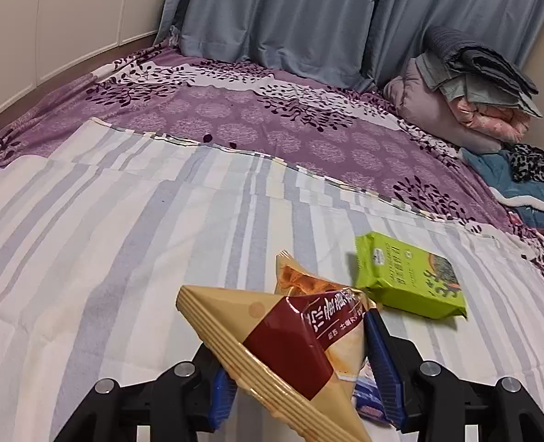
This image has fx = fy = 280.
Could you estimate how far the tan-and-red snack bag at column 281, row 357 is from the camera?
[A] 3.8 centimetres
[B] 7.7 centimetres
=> [B] 7.7 centimetres
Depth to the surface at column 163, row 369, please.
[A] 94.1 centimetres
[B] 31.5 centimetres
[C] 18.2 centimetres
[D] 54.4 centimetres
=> [C] 18.2 centimetres
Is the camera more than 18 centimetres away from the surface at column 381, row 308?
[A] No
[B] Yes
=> [B] Yes
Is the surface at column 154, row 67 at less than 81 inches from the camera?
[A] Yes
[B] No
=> [A] Yes
